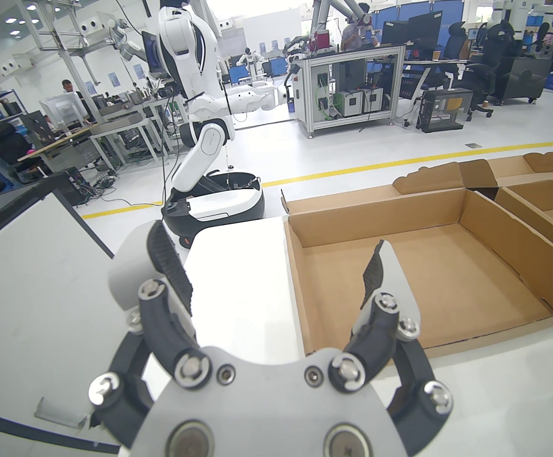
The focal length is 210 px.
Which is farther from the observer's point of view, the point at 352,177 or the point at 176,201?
the point at 352,177

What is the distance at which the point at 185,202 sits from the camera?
136.9 centimetres

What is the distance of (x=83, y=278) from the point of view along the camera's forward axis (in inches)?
16.51

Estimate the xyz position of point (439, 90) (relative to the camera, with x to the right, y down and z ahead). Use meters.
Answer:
(1.996, -1.652, 2.260)

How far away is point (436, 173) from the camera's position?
40.0 centimetres

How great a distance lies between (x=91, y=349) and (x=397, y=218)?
65.2 cm

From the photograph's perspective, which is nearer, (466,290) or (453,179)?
(466,290)

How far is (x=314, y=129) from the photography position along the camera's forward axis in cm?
285.0

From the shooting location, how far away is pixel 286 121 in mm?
3663

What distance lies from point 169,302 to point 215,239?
1.219ft

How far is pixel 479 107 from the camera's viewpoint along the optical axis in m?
2.605

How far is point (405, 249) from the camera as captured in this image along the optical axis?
1.107 feet

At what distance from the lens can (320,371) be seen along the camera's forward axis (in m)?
0.060

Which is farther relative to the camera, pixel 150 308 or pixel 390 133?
pixel 390 133

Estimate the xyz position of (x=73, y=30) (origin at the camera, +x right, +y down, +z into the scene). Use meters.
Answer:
(-2.974, -3.046, 2.685)

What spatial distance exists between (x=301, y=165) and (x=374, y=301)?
2360mm

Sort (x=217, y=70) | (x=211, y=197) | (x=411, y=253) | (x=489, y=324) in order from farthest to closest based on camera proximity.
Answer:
(x=211, y=197) → (x=217, y=70) → (x=411, y=253) → (x=489, y=324)

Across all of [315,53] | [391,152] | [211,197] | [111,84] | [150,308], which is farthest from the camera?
[111,84]

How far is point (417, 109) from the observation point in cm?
260.1

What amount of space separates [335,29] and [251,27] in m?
2.025

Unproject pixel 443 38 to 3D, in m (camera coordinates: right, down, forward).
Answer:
(2.735, -3.044, 2.882)

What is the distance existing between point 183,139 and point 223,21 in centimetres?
455.3

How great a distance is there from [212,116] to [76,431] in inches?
45.47
